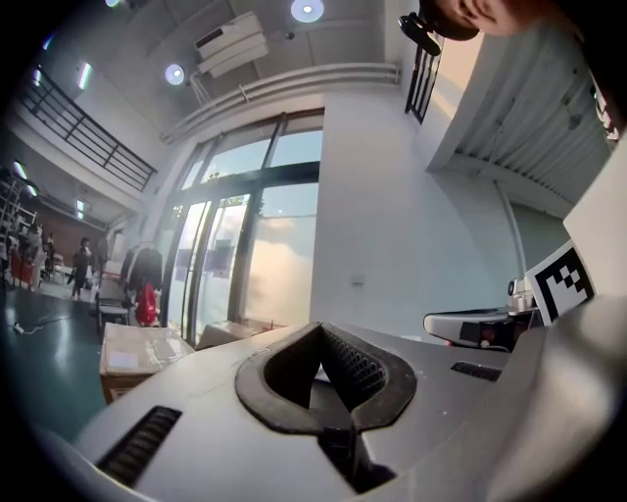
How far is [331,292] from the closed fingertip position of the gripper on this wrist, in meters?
1.068

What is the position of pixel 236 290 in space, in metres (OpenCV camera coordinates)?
(-0.929, 0.509, 1.554)

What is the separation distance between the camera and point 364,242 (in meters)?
1.192

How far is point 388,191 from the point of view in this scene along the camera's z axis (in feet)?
4.200

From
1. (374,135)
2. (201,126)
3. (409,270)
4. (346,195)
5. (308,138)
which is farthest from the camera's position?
(201,126)

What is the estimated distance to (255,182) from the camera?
1.966 meters

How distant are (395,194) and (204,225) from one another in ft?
8.436

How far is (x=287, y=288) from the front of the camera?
1.519 meters

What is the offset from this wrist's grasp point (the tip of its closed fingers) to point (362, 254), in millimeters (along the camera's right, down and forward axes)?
(360, 10, 1060)

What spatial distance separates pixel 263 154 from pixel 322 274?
7.627 ft

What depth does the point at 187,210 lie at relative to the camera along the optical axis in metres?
2.194

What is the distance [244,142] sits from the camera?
8.331ft

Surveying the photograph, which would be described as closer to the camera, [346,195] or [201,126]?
[346,195]

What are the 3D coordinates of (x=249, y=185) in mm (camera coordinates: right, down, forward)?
(-1005, -901, 2000)

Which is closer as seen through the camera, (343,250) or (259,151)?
(343,250)

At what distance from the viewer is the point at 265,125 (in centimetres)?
261.1

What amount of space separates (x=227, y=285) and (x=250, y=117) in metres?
3.537

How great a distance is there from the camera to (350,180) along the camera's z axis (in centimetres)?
137.5

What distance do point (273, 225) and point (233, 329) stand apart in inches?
47.69

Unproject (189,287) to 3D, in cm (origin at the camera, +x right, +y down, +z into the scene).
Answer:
(-182.4, 58.9, 170.1)

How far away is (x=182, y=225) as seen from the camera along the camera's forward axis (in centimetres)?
211.0

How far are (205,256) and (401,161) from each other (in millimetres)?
2758

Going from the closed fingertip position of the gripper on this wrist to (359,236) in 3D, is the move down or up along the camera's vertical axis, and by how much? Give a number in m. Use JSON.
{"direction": "up", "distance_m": 0.136}

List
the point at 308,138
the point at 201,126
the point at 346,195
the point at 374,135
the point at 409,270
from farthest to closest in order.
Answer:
1. the point at 201,126
2. the point at 308,138
3. the point at 374,135
4. the point at 346,195
5. the point at 409,270

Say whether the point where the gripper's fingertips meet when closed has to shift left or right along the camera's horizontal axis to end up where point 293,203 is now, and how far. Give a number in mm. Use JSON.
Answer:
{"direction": "left", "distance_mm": 310}

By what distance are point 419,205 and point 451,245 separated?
0.462 m

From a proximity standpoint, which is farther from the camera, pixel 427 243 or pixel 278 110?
pixel 278 110
